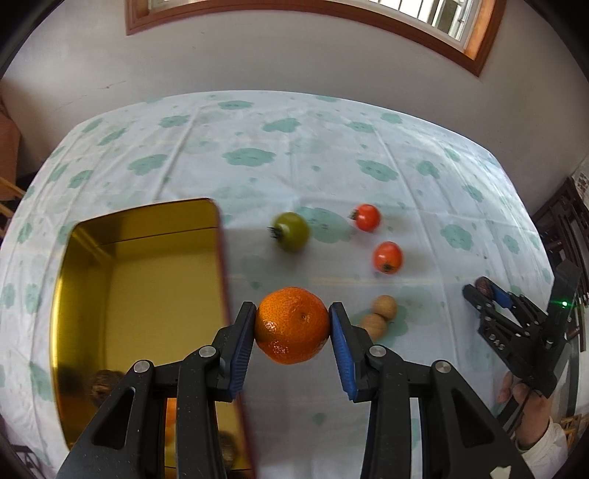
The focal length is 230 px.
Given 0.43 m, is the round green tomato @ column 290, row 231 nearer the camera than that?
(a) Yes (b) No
(a)
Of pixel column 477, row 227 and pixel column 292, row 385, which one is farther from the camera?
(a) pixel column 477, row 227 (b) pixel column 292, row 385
(a)
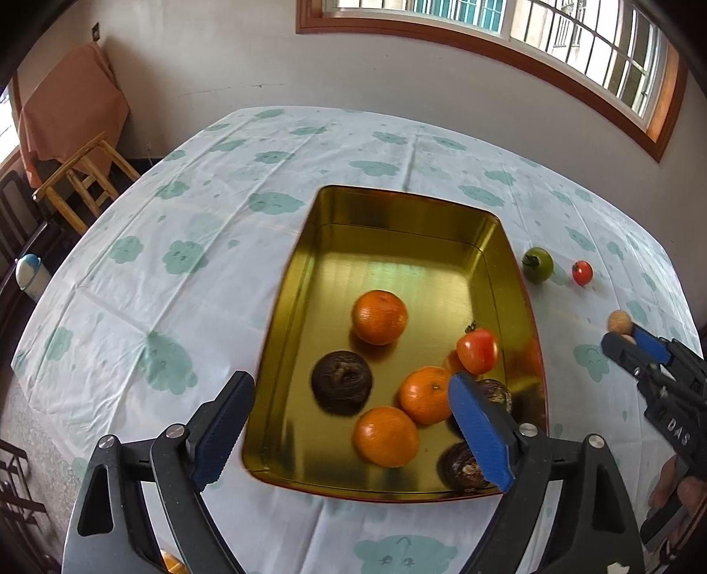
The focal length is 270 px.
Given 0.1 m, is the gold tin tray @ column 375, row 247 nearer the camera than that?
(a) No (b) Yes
(a)
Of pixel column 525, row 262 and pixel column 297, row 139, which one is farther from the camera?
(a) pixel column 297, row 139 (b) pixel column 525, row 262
(a)
